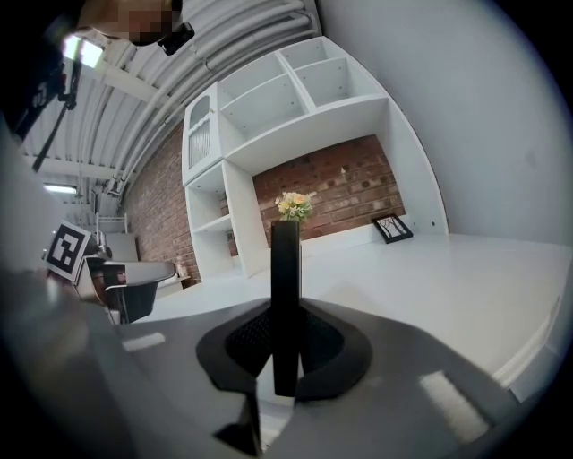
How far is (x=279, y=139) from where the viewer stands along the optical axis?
0.474 meters

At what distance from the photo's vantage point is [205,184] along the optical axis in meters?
0.613

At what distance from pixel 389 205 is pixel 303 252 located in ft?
1.610

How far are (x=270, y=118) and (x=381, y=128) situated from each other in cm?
58.7

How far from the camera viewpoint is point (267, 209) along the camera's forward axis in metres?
0.773

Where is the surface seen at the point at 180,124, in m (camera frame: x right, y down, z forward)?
(-1.252, -1.239, 1.096)

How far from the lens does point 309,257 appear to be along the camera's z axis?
57.9cm

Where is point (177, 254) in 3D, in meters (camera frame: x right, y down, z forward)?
(-1.045, 0.236, 1.078)

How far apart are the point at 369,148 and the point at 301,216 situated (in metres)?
0.546

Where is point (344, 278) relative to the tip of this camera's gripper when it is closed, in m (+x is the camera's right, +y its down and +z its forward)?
(0.136, 0.057, 0.175)

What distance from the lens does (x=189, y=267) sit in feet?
3.359

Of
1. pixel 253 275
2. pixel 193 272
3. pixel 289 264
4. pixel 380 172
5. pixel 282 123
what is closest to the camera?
pixel 289 264

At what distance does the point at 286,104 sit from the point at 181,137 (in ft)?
4.189

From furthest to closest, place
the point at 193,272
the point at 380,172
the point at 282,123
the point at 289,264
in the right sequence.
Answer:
the point at 193,272 > the point at 282,123 > the point at 380,172 > the point at 289,264

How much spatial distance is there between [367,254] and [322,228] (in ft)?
1.020

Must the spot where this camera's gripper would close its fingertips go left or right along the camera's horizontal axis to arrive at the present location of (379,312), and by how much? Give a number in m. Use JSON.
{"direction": "right", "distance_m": 0.128}

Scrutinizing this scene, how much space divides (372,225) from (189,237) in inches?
51.05

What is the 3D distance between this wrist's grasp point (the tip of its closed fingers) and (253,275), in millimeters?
423

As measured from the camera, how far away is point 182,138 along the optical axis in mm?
1057

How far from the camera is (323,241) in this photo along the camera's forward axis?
0.593 meters

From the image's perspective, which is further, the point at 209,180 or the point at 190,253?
the point at 190,253

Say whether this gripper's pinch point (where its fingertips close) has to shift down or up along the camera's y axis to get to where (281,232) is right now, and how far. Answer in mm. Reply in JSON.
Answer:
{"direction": "up", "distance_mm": 51}

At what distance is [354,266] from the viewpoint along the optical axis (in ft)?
1.072

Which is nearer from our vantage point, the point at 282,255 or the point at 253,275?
the point at 282,255

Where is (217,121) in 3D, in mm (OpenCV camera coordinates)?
(-326, -504, 490)

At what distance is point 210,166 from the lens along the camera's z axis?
1.684 feet

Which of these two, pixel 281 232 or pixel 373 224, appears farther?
pixel 373 224
